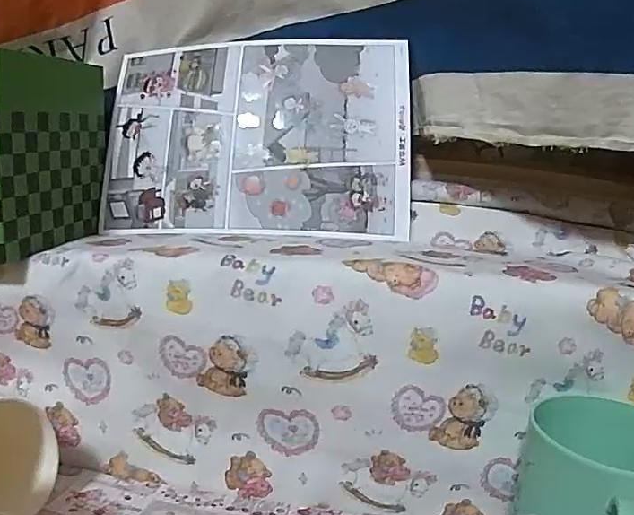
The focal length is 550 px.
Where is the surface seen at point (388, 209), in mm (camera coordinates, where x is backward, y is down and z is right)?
(-370, -33, 48)

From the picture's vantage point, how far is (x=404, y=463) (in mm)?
281

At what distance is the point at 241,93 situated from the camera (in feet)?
1.285

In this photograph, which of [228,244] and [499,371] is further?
[228,244]

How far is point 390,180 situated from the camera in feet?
1.228

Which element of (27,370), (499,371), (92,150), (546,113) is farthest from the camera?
(92,150)

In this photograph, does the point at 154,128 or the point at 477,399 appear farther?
the point at 154,128

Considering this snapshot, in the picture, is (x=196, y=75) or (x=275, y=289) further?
(x=196, y=75)

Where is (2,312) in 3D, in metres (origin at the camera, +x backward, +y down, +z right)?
(-0.305, 0.028, -0.197)

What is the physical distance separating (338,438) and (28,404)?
0.172m

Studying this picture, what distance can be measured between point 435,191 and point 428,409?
0.164 m

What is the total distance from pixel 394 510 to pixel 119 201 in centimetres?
28.4

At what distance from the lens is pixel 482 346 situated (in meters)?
0.264

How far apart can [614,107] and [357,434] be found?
0.236 meters

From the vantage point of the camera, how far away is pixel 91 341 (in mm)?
305

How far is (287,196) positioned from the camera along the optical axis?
0.375 meters

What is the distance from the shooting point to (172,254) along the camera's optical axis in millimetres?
298

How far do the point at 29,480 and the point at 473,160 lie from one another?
356 millimetres

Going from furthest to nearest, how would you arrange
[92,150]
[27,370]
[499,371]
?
[92,150]
[27,370]
[499,371]

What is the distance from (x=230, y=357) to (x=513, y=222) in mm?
213

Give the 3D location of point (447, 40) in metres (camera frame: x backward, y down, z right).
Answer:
(-0.350, -0.150, 0.090)

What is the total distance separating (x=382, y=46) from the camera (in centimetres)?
39.1

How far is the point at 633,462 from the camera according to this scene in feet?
0.806
